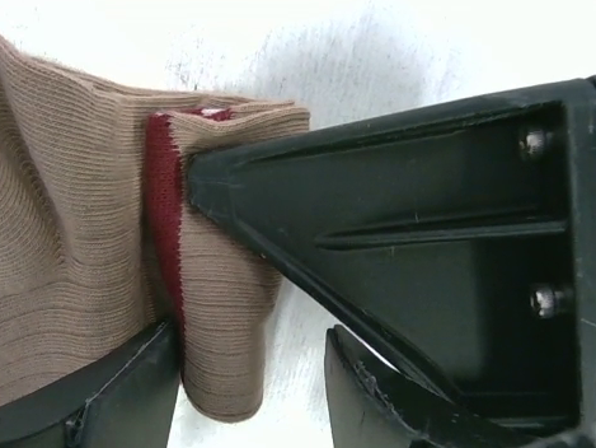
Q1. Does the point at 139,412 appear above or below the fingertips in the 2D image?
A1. below

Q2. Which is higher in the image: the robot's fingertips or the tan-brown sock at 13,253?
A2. the tan-brown sock at 13,253

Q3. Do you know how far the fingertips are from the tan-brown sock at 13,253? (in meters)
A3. 0.068 meters

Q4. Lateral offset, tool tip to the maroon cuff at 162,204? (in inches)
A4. left: 0.8 inches

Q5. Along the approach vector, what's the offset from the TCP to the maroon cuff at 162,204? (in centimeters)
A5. 0.7 centimeters

